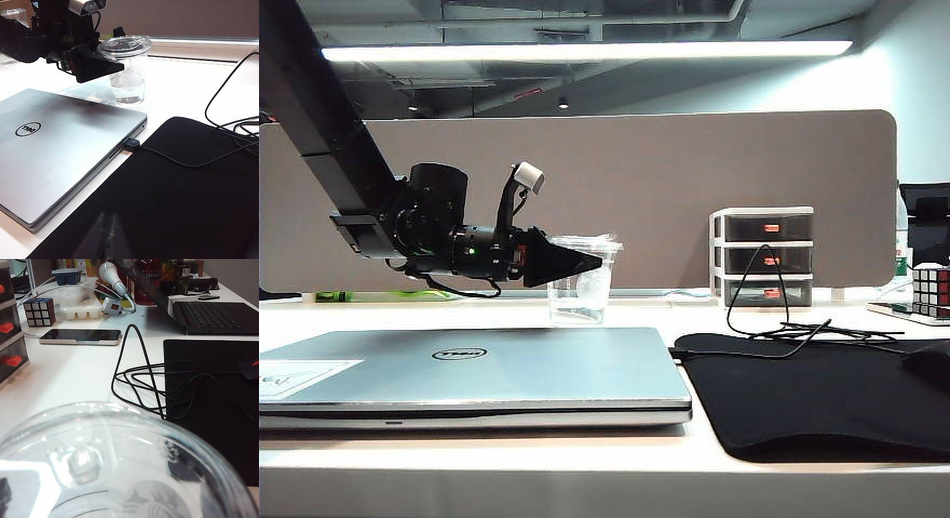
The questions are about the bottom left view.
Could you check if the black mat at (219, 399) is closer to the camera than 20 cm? No
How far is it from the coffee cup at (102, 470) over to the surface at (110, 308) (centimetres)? Approximately 55.9 cm
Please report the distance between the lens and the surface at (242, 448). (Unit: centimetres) Approximately 23.3 cm
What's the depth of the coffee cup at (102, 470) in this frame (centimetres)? Approximately 21.0 cm
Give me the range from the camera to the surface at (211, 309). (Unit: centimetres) Approximately 69.9 cm
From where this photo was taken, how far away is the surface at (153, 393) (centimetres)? Approximately 33.1 cm
